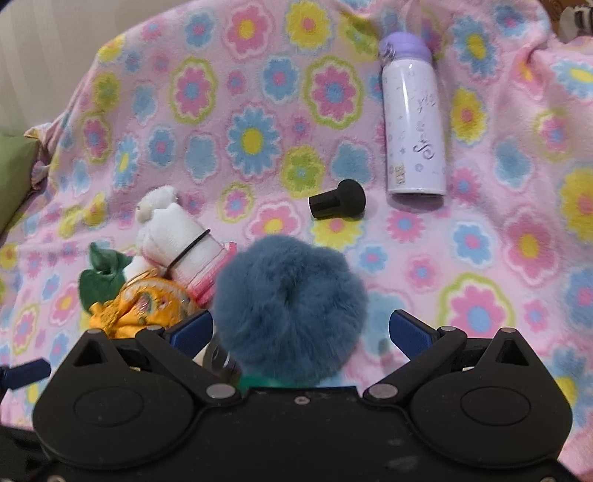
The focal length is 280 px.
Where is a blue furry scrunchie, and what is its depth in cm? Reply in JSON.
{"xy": [289, 310], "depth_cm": 16.5}
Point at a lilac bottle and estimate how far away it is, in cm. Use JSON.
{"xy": [414, 141], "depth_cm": 23.4}
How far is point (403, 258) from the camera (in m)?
0.231
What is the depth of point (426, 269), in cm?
21.7
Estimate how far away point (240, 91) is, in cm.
27.0
